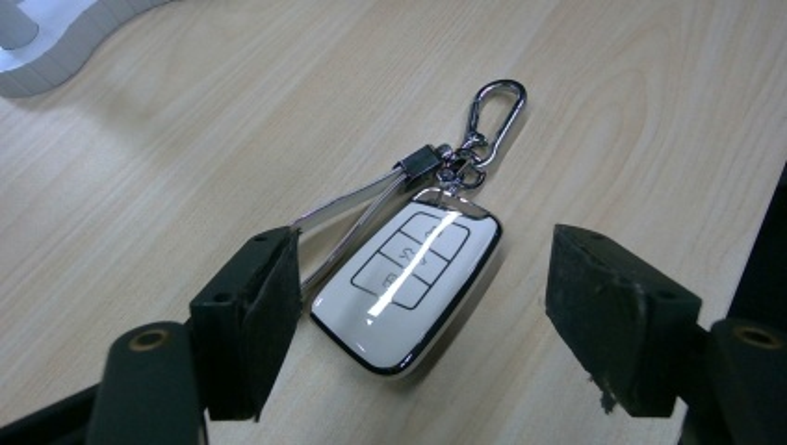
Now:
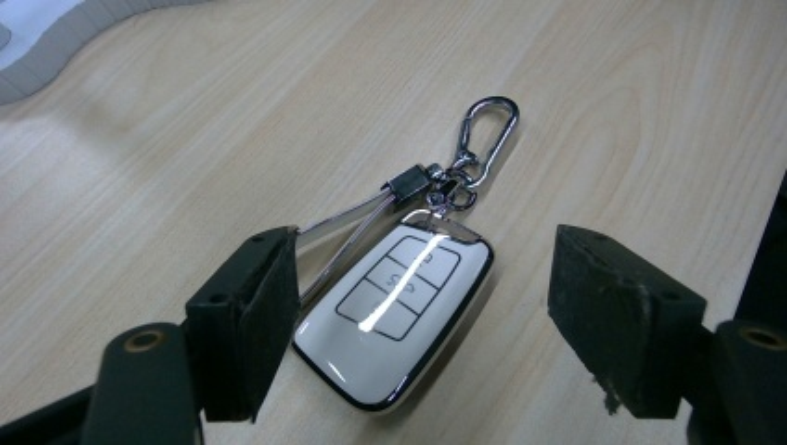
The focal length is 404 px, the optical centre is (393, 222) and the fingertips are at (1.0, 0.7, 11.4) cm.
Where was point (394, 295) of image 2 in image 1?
[407, 268]
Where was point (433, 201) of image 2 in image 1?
[443, 178]
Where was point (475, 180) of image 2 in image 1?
[483, 160]
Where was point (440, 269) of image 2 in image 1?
[450, 243]
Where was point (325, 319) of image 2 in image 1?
[341, 290]
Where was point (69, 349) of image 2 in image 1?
[101, 322]
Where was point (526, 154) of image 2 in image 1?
[533, 135]
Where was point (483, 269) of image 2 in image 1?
[492, 243]
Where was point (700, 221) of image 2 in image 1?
[705, 197]
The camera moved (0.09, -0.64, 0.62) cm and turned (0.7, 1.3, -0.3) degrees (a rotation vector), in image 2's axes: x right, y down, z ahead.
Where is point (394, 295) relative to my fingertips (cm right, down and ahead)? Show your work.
In image 1: (407, 268)
Lens distortion: small
With the camera's turn undone = (407, 268) rotated by (-0.7, -1.3, 0.3) degrees = (398, 273)
Disparity in y = 273 - 295 = -22 px
Pixels from centre = 273 - 222 = 51 px
Depth = (focal length * move down - pixels from centre * move ahead) / disparity = (404 * (-0.64) - 51 * 0.62) / (-22) = (-258.56 - 31.62) / (-22) = -290.18 / (-22) = 13.2 cm
Right of the camera = (x - centre x) * depth / focal length = (394 - 393) * 13.2 / 404 = 0.0 cm
Down from the camera = (y - centre y) * depth / focal length = (295 - 222) * 13.2 / 404 = 2.4 cm
Offset = (right, down, depth) - fingertips = (0.0, 2.4, 13.2) - (1.0, 0.7, 11.4) = (-1.0, 1.7, 1.8) cm
Between the fingers? no
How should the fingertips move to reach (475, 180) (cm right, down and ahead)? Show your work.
In image 1: (483, 160)
Lens distortion: small
With the camera's turn undone = (483, 160) rotated by (-0.7, -1.3, 0.3) degrees = (474, 166)
Disparity in y = 166 - 180 = -14 px
Pixels from centre = 166 - 222 = -56 px
Depth = (focal length * move down - pixels from centre * move ahead) / disparity = (404 * (-0.64) - (-56) * 0.62) / (-14) = (-258.56 - (-34.72)) / (-14) = -223.84 / (-14) = 16.0 cm
Right of the camera = (x - centre x) * depth / focal length = (475 - 393) * 16.0 / 404 = 3.2 cm
Down from the camera = (y - centre y) * depth / focal length = (180 - 222) * 16.0 / 404 = -1.7 cm
Offset = (right, down, depth) - fingertips = (3.2, -1.7, 16.0) - (1.0, 0.7, 11.4) = (2.2, -2.4, 4.6) cm
Between the fingers? no
